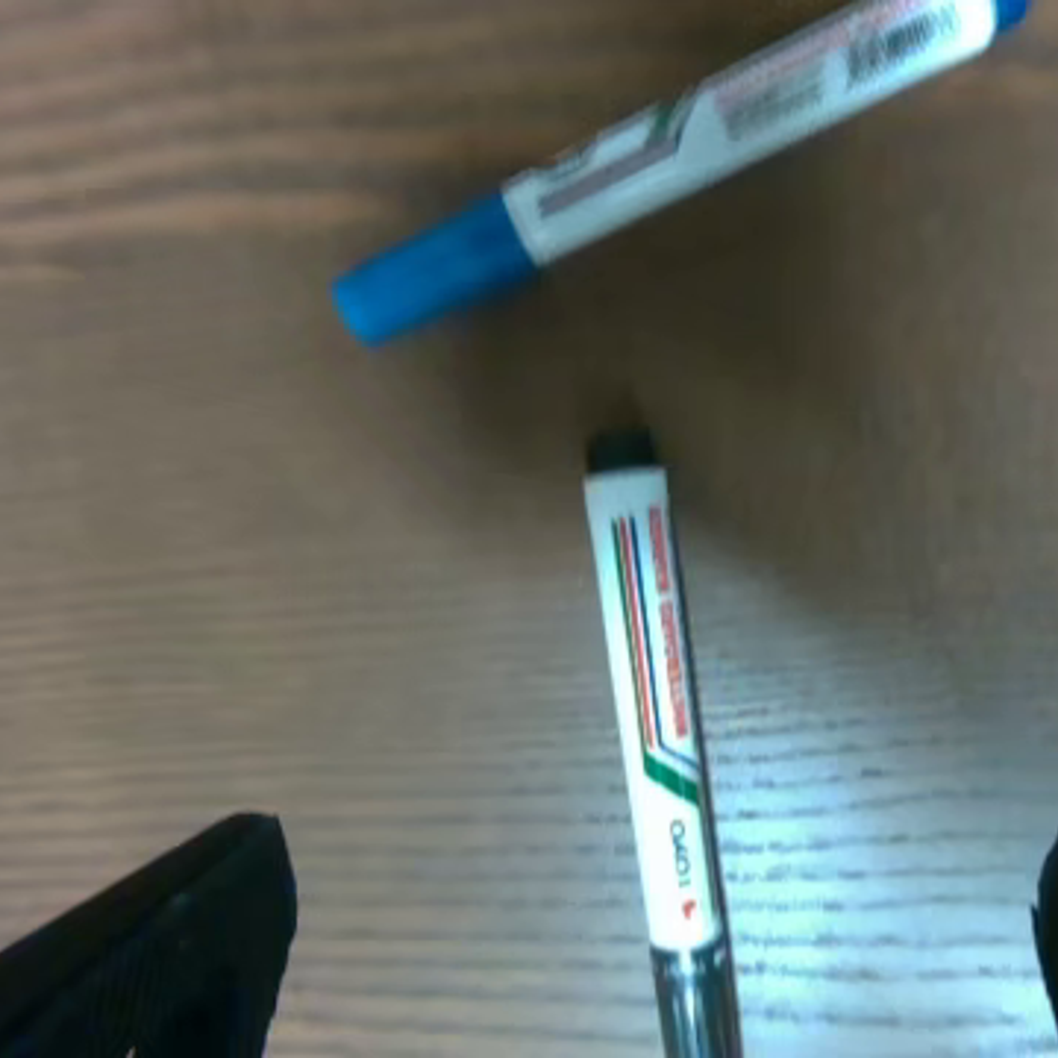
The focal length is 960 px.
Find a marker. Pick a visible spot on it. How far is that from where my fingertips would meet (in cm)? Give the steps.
Where the fingertips would meet: pixel (645, 868), depth ≈ 9.5 cm
Marker: pixel (889, 42), depth ≈ 17.1 cm
Ahead = object depth − fingertip depth = 17.1 − 9.5 = 7.6 cm
Right of the fingertips ≈ 4.3 cm
Down from the fingertips ≈ -12.2 cm
Distance = √(ahead² + right² + down²) = √(7.6² + 4.3² + (-12.2)²) = 15.0 cm
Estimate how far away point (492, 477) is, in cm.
19.9
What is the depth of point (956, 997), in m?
0.20
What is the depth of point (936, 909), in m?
0.19
